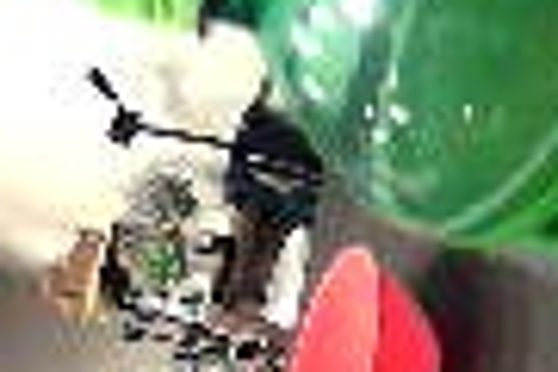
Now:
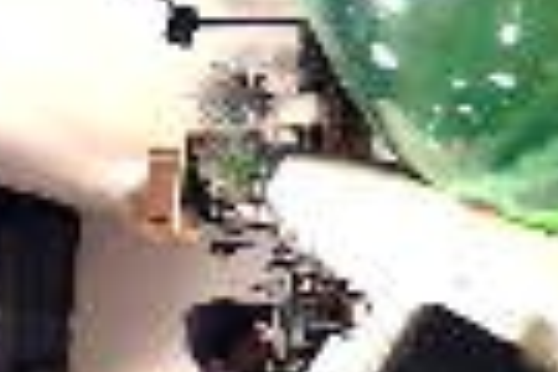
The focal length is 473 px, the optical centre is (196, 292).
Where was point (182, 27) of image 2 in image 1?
[125, 129]
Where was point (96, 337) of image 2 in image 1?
out of view
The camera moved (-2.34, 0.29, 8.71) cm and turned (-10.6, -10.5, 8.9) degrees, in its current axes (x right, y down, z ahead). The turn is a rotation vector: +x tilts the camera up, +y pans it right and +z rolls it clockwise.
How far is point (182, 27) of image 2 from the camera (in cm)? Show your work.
In image 1: (125, 129)
Lens distortion: too large to triangulate
Depth by eye ~ 106.2 cm
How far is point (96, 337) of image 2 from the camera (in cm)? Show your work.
In image 1: out of view, so can't triangulate
Depth by eye ~ 623.8 cm
